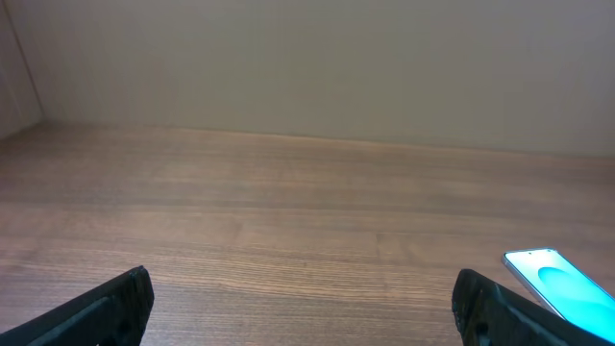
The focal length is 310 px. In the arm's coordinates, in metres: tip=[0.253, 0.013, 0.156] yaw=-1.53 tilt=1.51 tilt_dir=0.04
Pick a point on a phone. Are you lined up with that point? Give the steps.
Phone: pixel (560, 286)
Going straight down, the gripper lands: below the picture
Offset right in the picture ≈ 0.267 m
Offset up in the picture ≈ 0.151 m
Picture right, in the arm's axes = (cos(yaw), sin(yaw)) = (cos(-1.53), sin(-1.53)) = (0.041, -0.999)
Picture up, in the arm's axes = (-sin(yaw), cos(yaw)) = (0.999, 0.041)
Move = offset right × picture right + offset up × picture up = 0.267 × (0.041, -0.999) + 0.151 × (0.999, 0.041) = (0.162, -0.261) m
Goal = tip + move = (0.253, 0.013) + (0.162, -0.261) = (0.415, -0.248) m
Length of the move = √(0.162² + (-0.261)²) = 0.307 m
Lined up (within 0.02 m)? 0.307 ≥ 0.02, so no
